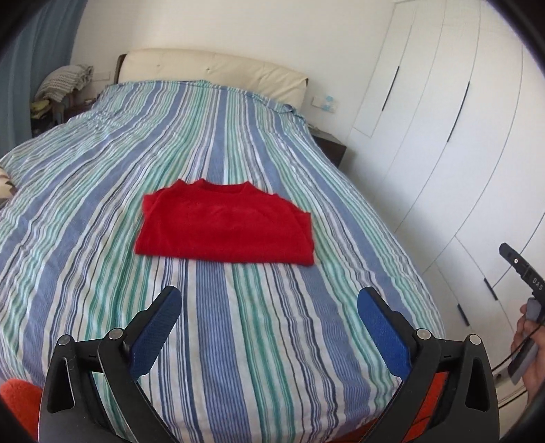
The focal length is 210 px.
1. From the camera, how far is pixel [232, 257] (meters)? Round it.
About 0.40 m.
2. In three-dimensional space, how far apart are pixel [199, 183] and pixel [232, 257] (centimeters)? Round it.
Around 25 cm, point to point.
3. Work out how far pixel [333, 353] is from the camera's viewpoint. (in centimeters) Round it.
30 cm, roughly.
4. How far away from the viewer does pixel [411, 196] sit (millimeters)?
About 1282 mm from the camera.
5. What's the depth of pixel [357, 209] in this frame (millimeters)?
Approximately 708 mm.
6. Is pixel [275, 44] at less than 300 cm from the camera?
yes
